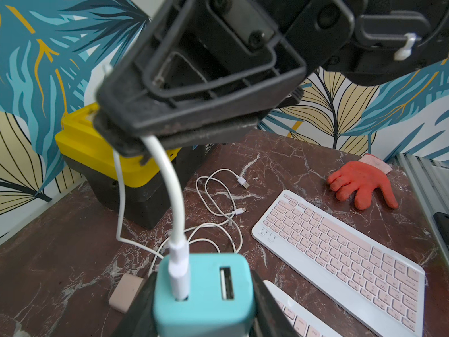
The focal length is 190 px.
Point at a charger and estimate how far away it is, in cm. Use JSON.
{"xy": [213, 316], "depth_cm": 6.9}
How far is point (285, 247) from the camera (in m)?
0.34
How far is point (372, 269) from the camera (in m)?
0.32
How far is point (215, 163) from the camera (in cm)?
50.5
